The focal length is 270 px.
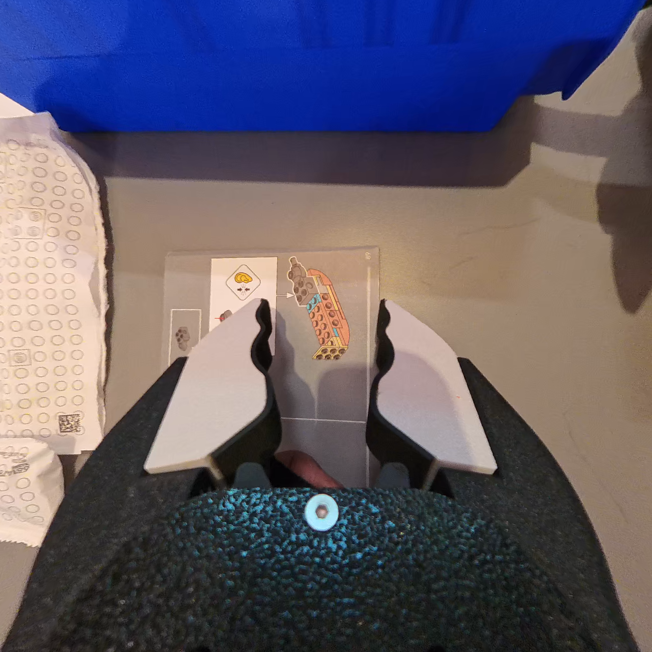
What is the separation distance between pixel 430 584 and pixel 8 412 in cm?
22.8

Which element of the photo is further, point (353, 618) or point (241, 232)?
point (241, 232)

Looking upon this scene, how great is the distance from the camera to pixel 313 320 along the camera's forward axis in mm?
152

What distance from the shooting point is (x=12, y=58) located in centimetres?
12.4

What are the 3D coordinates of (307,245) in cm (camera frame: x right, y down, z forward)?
(-1.1, -4.6, 15.6)

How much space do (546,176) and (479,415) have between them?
144mm

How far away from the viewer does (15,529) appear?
16.4 cm

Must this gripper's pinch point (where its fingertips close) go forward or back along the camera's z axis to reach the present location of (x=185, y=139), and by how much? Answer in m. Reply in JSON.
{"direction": "forward", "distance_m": 0.026}

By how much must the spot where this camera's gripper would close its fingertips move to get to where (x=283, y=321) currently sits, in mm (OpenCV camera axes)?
(-23, 9, 12)

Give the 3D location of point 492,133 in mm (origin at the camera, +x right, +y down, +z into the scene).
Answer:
(89, -103, 147)

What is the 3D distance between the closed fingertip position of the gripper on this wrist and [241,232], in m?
0.068

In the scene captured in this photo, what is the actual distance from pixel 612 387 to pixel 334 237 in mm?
157

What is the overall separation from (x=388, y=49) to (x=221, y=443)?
0.482 feet

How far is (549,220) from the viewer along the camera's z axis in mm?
140

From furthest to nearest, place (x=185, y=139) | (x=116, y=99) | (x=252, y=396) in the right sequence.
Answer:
1. (x=185, y=139)
2. (x=116, y=99)
3. (x=252, y=396)

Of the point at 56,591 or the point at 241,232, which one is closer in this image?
the point at 56,591

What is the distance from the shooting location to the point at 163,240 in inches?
6.57

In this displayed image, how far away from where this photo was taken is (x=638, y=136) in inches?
5.41

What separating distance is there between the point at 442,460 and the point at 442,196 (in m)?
0.138

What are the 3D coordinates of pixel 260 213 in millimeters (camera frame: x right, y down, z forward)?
(-38, -66, 160)

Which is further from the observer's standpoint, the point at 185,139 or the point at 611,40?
the point at 185,139

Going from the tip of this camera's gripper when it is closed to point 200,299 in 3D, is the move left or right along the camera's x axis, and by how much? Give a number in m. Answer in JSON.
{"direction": "left", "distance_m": 0.073}

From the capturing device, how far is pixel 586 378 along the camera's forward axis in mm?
134

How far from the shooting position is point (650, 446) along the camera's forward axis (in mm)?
129

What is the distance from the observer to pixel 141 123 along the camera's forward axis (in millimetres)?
164

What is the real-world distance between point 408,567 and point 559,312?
14.8 cm

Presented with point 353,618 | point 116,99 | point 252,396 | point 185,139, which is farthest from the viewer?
point 185,139
